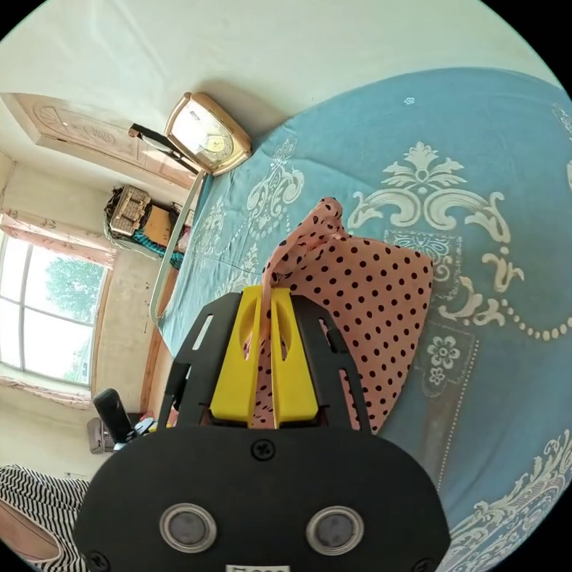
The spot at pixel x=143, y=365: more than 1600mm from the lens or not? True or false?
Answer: true
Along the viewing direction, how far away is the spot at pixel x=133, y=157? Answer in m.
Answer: 1.51m
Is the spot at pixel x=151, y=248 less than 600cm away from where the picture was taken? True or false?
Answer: true
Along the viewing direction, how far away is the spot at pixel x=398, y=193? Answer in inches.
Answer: 13in
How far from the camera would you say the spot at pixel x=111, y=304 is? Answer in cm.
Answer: 287cm
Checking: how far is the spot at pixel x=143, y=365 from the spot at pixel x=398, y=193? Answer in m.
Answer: 4.87m
